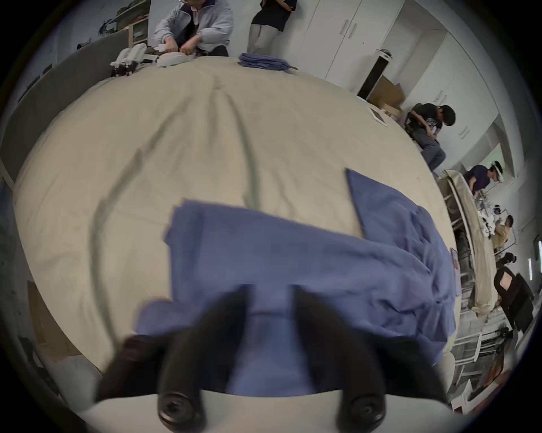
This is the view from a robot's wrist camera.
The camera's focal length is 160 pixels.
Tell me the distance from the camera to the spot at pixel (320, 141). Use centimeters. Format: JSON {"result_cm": 28.0}
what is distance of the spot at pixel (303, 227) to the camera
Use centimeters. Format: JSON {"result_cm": 17.1}
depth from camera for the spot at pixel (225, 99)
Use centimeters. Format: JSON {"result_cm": 27.9}
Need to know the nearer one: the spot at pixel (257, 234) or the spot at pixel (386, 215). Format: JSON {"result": "spot at pixel (257, 234)"}
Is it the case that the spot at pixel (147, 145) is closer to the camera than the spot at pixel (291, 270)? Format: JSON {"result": false}
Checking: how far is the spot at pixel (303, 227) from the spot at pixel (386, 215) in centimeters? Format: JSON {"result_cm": 17.7}
